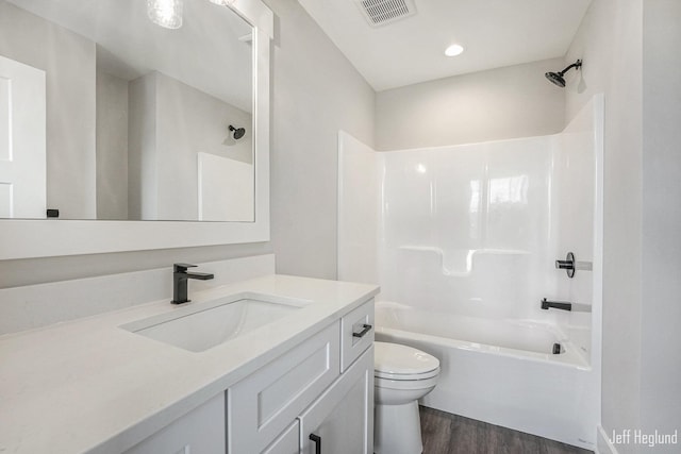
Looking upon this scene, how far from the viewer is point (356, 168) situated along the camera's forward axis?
2.47 meters

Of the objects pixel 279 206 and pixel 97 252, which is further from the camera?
pixel 279 206

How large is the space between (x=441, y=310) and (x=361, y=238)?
952mm

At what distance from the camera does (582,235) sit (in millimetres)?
1785

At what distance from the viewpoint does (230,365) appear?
558mm

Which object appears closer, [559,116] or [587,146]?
[587,146]

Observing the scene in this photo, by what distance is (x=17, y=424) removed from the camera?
381mm

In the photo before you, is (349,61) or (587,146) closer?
(587,146)

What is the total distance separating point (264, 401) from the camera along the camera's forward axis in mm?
646

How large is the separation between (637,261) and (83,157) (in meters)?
1.90

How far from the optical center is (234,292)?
3.65 ft

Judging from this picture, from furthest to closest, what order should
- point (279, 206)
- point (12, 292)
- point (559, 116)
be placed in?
point (559, 116) → point (279, 206) → point (12, 292)

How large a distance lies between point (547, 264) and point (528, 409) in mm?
1099

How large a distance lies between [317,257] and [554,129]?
2.09 meters

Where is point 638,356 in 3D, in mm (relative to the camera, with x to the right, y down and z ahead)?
(1135, 494, 1151)

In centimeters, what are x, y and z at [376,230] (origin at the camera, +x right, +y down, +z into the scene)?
(34, 3, 291)

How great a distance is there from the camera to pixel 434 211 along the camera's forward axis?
270 centimetres

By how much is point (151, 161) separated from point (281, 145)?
2.35ft

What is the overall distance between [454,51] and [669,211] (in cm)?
173

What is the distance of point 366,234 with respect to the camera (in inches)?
105

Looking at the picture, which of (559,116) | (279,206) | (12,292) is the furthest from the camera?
(559,116)

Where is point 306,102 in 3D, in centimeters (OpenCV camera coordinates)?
(-20, -74, 181)

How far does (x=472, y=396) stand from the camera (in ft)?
6.07
